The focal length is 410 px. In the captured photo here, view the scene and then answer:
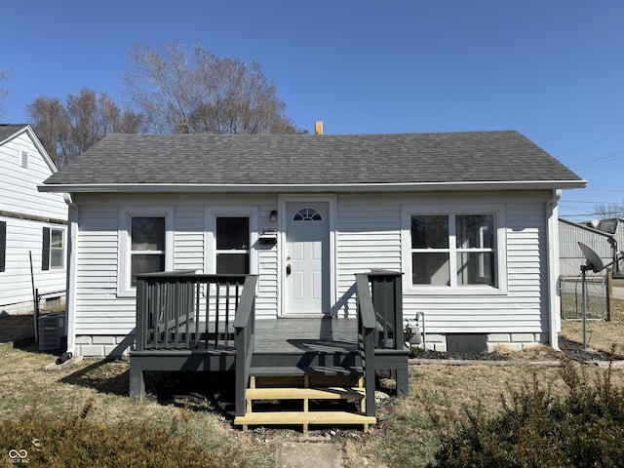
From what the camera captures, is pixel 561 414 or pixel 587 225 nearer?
pixel 561 414

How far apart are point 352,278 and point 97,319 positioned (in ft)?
14.9

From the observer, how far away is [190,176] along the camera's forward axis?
23.5 feet

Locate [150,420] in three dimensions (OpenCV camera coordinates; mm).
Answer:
(-1734, 2006, 4359)

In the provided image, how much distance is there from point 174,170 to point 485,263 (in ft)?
19.5

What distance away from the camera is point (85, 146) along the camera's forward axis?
90.0 ft

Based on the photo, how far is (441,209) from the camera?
23.7ft

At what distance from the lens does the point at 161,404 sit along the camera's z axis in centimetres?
491

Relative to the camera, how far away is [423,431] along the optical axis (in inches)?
164

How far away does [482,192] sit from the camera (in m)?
7.18

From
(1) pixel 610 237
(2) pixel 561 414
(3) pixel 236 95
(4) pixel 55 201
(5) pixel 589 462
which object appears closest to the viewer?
(5) pixel 589 462

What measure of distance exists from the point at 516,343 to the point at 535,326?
1.51ft

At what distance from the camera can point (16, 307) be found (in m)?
11.4

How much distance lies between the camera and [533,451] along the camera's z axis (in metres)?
2.02

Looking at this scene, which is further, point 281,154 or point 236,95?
point 236,95

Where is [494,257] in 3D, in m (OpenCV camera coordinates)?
(3.27, 0.43, 7.25)

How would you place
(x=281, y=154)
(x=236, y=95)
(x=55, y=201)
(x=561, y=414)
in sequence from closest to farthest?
(x=561, y=414)
(x=281, y=154)
(x=55, y=201)
(x=236, y=95)

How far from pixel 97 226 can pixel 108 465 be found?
5.88 meters

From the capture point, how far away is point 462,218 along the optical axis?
7.31 m

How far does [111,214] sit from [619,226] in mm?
42050

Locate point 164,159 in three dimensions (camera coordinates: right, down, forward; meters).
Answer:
(-2.93, -1.48, 8.05)

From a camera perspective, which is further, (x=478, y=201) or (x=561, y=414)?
(x=478, y=201)

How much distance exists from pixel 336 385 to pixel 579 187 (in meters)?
5.35
